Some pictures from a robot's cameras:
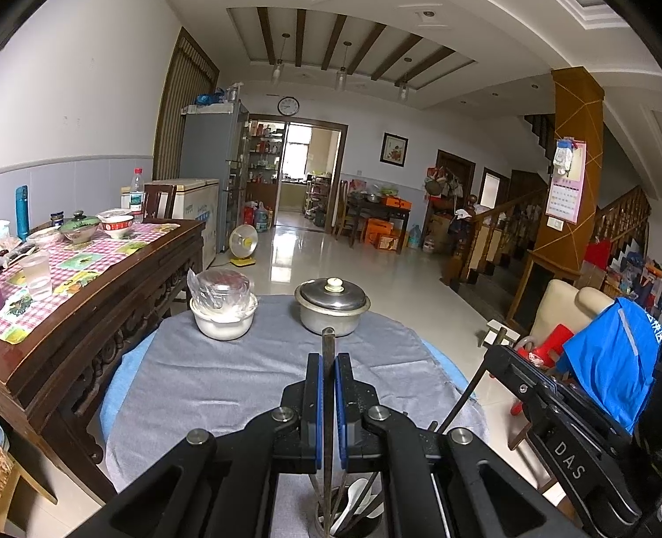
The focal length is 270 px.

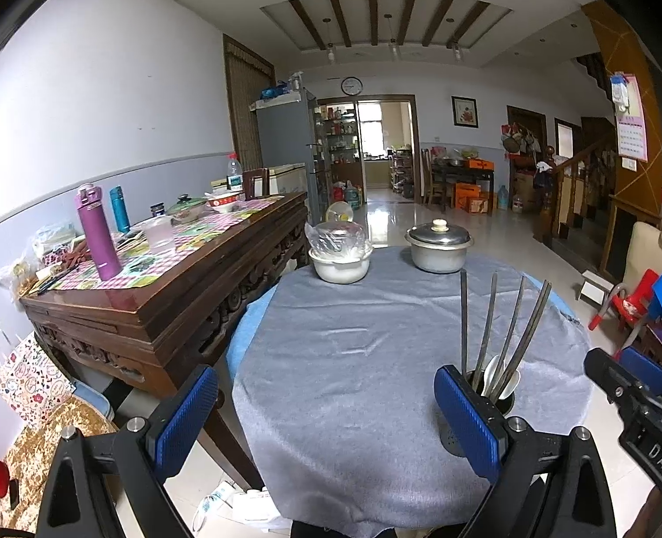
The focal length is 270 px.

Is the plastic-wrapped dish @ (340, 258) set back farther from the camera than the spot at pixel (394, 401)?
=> Yes.
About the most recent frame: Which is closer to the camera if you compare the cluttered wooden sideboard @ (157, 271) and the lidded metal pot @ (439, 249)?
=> cluttered wooden sideboard
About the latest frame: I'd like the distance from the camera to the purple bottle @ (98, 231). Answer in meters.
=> 0.41
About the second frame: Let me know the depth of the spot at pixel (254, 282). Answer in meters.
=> 0.72
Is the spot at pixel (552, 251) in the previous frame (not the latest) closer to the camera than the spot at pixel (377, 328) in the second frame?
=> No.
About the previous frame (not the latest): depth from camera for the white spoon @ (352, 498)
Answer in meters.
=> 0.24
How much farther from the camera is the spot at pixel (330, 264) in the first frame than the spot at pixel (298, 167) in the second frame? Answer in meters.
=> 0.74
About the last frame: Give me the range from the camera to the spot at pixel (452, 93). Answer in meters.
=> 3.74
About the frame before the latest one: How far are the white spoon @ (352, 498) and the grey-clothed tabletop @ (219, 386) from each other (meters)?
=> 0.37
